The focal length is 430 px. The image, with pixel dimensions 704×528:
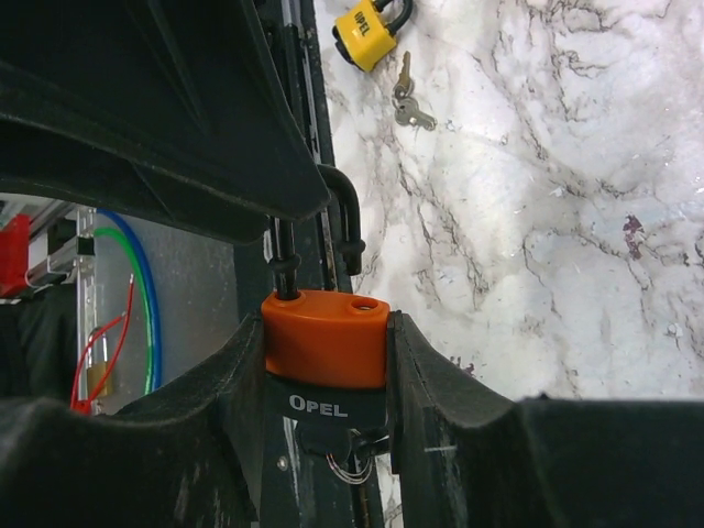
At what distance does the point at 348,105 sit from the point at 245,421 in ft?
1.142

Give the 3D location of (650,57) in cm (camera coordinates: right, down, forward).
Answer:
(16.9, -12.0, 24.3)

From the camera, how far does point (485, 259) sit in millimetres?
297

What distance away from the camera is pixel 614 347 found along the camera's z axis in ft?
0.804

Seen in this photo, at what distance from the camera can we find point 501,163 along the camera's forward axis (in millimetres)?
295

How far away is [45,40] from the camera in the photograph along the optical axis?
0.279 feet

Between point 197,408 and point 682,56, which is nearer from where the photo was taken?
point 197,408

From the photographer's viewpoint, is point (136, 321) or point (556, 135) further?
point (136, 321)

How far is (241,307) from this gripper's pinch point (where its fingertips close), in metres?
0.332

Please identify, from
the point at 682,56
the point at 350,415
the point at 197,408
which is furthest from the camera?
the point at 682,56

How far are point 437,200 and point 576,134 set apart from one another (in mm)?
101

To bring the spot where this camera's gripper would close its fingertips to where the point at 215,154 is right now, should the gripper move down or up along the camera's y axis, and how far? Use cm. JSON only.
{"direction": "up", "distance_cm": 4.7}

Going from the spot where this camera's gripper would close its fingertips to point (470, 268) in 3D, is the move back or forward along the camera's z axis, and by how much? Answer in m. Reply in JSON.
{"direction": "forward", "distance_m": 0.155}

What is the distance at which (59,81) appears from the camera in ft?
0.280

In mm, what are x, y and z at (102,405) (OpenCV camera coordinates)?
(-388, 212, 655)

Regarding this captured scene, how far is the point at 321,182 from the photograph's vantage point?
123mm

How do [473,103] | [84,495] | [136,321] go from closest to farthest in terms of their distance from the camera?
[84,495]
[473,103]
[136,321]

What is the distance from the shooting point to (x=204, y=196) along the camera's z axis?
150 millimetres

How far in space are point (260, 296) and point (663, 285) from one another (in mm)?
339

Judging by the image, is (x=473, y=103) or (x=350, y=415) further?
(x=473, y=103)

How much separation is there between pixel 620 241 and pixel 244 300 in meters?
0.347

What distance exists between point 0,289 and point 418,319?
960 mm

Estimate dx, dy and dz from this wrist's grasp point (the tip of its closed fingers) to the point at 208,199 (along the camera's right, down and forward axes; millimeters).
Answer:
(-46, -43, 2)

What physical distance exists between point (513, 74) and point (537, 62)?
0.016 m

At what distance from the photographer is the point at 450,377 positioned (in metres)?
0.088

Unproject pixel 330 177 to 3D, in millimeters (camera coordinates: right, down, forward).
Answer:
(-8, -28, 137)

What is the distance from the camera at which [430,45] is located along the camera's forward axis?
1.107ft
